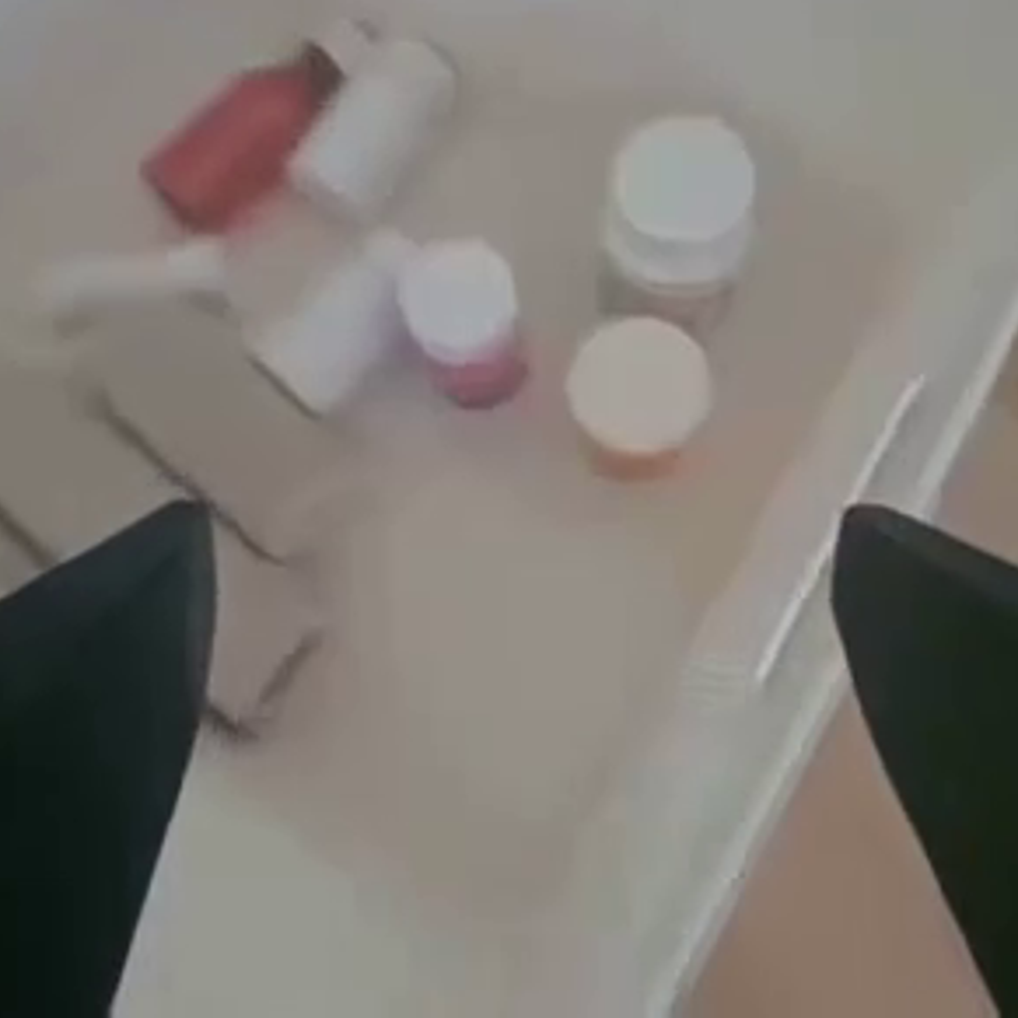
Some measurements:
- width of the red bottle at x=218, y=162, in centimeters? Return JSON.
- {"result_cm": 3.8}
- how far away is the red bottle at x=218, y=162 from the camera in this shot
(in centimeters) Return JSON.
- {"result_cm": 46.6}
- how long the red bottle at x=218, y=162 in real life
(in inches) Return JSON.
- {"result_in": 4.1}
